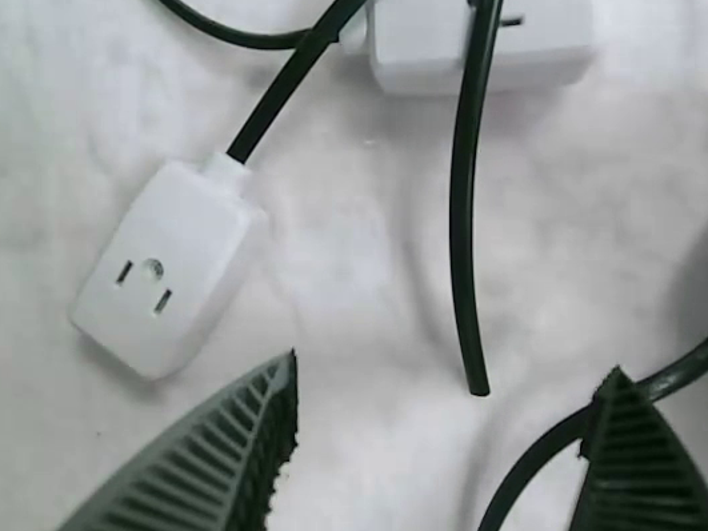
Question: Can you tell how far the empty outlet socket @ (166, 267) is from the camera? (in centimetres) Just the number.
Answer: 12.5

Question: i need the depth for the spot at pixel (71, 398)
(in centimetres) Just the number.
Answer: 14.9

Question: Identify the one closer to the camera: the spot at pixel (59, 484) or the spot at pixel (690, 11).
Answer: spot at pixel (690, 11)

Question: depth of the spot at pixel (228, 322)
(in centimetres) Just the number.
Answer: 14.2

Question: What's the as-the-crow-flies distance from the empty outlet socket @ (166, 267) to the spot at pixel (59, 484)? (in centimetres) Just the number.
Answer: 7.1

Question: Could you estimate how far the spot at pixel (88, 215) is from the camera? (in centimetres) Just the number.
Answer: 14.4

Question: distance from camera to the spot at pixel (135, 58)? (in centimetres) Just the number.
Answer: 13.9

